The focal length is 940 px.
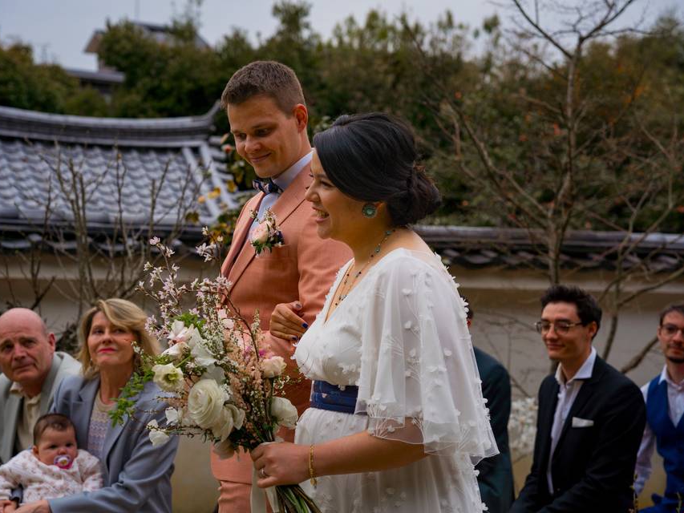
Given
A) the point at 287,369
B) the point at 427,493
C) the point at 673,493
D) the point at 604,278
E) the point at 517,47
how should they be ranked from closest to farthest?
the point at 427,493 → the point at 287,369 → the point at 673,493 → the point at 517,47 → the point at 604,278

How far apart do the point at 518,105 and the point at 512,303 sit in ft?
16.0

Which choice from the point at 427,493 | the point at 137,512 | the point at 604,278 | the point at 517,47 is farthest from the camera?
the point at 604,278

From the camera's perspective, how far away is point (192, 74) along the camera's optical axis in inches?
708

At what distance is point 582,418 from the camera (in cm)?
495

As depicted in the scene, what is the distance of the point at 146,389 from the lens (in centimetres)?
458

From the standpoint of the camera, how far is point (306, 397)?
10.2ft

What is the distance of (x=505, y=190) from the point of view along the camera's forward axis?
7.44m

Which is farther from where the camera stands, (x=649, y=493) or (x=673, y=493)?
(x=649, y=493)

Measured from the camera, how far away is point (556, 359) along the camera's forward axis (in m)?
5.14

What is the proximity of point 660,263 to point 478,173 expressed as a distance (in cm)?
222

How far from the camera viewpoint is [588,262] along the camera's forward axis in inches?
329

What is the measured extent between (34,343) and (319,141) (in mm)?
3144

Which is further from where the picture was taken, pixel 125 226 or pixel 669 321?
pixel 125 226

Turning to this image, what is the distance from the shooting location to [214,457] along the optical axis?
3.17 metres

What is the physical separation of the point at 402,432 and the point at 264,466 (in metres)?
0.39

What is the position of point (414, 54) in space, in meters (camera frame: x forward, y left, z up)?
(7.46, -0.58, 1.60)

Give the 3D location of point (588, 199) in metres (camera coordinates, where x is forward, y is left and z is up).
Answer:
(11.16, -2.91, 0.68)

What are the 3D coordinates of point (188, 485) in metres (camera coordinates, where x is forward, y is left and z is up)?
(6.30, 1.02, -1.53)

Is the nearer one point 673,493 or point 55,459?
point 55,459

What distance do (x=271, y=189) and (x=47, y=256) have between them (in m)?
4.82

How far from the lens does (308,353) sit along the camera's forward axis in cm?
259

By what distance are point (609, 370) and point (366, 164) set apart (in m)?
2.98
